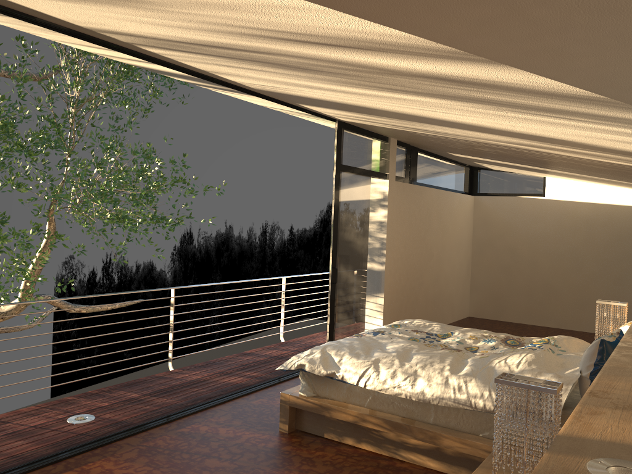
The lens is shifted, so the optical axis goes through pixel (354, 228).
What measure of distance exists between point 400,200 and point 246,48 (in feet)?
13.5

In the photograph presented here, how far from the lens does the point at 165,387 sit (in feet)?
15.0

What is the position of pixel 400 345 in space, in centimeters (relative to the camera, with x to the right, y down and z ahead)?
(33, 82, 381)

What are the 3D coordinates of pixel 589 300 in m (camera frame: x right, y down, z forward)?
(3.44, 1.05, 7.99)

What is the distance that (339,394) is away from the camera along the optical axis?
11.8 feet

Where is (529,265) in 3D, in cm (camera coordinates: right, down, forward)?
(271, 56, 845)

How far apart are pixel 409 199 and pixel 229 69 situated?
3.73m

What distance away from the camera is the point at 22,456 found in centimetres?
319

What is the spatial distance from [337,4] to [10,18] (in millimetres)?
2419

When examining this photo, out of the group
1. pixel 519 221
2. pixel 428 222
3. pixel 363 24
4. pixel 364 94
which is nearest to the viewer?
pixel 363 24

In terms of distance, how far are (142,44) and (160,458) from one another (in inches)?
96.6

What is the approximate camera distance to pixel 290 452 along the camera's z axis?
3.41 m

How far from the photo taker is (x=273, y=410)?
4163 mm

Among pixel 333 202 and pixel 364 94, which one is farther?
pixel 333 202

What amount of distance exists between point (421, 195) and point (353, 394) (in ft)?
13.3

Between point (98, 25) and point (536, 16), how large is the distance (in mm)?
2257

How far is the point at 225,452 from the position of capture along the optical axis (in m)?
3.38

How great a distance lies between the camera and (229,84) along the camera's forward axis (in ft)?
13.8

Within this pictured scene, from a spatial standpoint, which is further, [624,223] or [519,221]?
[519,221]

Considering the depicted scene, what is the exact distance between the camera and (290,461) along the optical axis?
10.8 ft

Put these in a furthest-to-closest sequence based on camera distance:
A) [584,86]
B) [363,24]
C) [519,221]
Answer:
[519,221]
[584,86]
[363,24]

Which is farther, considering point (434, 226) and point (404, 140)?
point (434, 226)

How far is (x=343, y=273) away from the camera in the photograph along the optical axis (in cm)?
569
